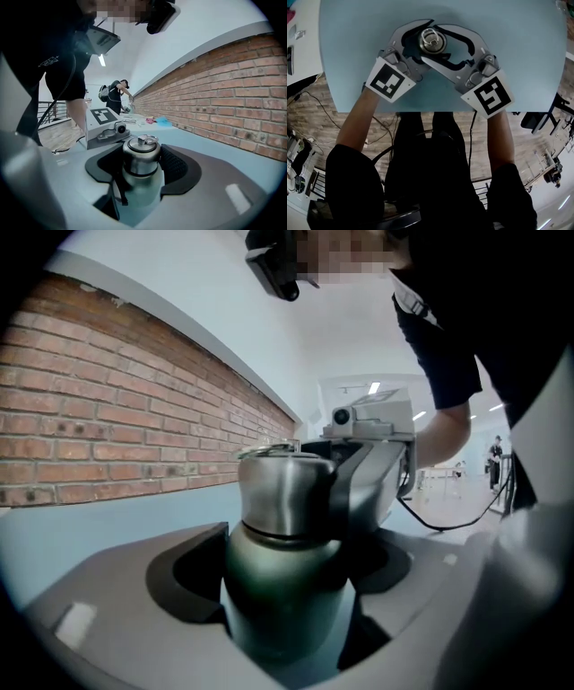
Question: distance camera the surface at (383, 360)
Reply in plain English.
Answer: Relative to the camera, the surface at (383, 360) sits at a depth of 1371 mm.

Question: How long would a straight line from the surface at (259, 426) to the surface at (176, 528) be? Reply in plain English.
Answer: Taking depth into account, the surface at (259, 426) and the surface at (176, 528) are 891 mm apart.

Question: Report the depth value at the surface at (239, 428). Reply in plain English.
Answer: Seen from the camera, the surface at (239, 428) lies at a depth of 805 mm.

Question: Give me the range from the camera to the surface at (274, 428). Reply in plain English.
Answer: The surface at (274, 428) has a depth from the camera of 1250 mm.

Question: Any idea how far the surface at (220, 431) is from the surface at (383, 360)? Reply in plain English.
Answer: The vector from the surface at (220, 431) to the surface at (383, 360) has a length of 2202 mm.

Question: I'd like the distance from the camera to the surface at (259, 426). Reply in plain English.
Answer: The surface at (259, 426) has a depth from the camera of 1011 mm.

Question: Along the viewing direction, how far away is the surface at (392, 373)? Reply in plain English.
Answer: The camera sees the surface at (392, 373) at a depth of 1356 mm.

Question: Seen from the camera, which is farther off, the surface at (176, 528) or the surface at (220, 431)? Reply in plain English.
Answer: Comparing how far the surface at (176, 528) and the surface at (220, 431) are from the camera, the farther is the surface at (220, 431).

